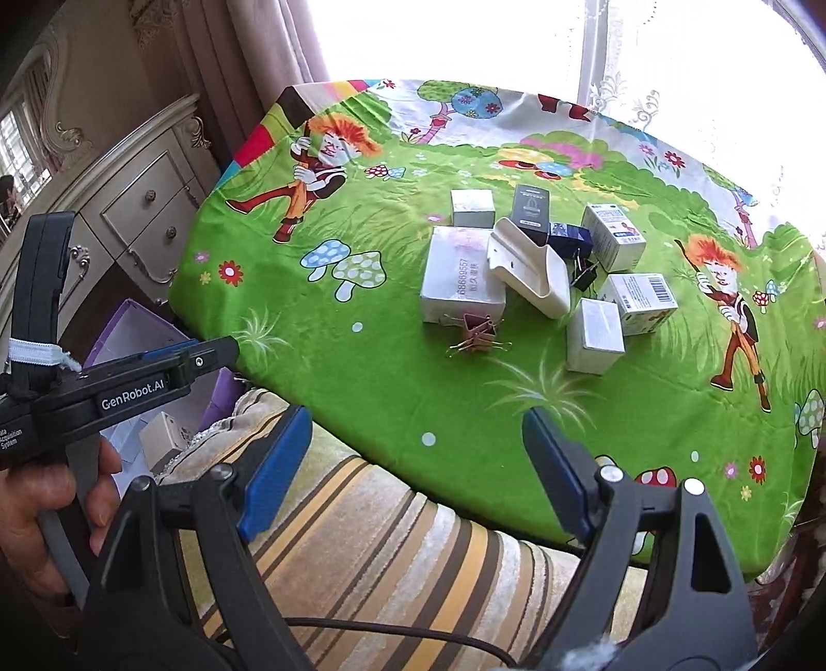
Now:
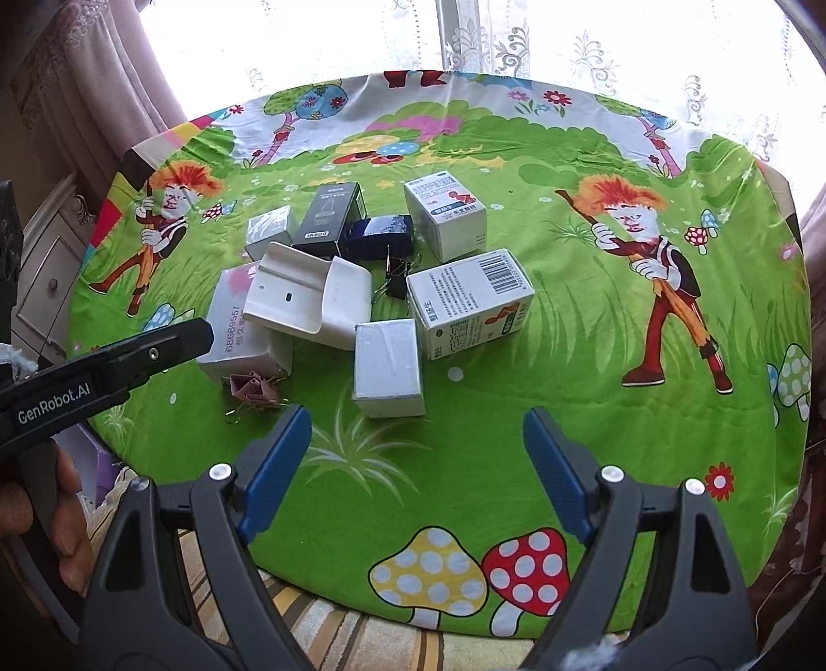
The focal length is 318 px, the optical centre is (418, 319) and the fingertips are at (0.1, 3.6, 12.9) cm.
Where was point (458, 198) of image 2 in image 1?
[628, 229]
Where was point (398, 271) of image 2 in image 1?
[588, 269]
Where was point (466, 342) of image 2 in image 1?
[631, 331]
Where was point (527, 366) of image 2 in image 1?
[660, 356]
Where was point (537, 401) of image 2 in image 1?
[665, 380]
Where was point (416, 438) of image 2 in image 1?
[596, 390]
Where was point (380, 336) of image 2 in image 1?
[598, 309]
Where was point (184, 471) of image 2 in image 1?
[367, 398]
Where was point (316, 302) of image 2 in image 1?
[528, 275]
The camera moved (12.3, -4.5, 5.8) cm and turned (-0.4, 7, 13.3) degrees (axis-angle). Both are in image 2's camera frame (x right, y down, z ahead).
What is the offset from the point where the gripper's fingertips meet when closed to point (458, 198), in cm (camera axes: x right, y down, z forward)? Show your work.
In image 1: (628, 229)
Lens distortion: too large to triangulate
Depth by eye ≈ 22.5 cm
Right of the camera ≈ 3.0 cm
Down from the camera ≈ -9.1 cm
From the fingertips = (right, down, depth) - fingertips = (3.0, -9.1, 22.5) - (0.1, 3.6, 12.9) = (2.9, -12.7, 9.6) cm
Is that point where the fingertips would close? no
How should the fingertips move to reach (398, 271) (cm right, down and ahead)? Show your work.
In image 1: (588, 269)
Lens distortion: too large to triangulate
Depth by eye ≈ 21.9 cm
Right of the camera = (x - centre x) · depth / focal length = (398 - 418) · 21.9 / 318 = -1.4 cm
Down from the camera = (y - centre y) · depth / focal length = (271 - 319) · 21.9 / 318 = -3.3 cm
From the fingertips = (right, down, depth) - fingertips = (-1.4, -3.3, 21.9) - (0.1, 3.6, 12.9) = (-1.5, -6.9, 9.0) cm
Is that point where the fingertips would close? no
